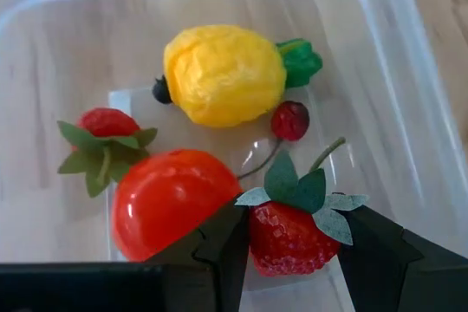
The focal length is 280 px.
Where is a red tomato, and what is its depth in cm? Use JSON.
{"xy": [168, 212], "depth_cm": 10.1}
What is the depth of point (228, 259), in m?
0.067
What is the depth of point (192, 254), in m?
0.060
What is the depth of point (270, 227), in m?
0.088
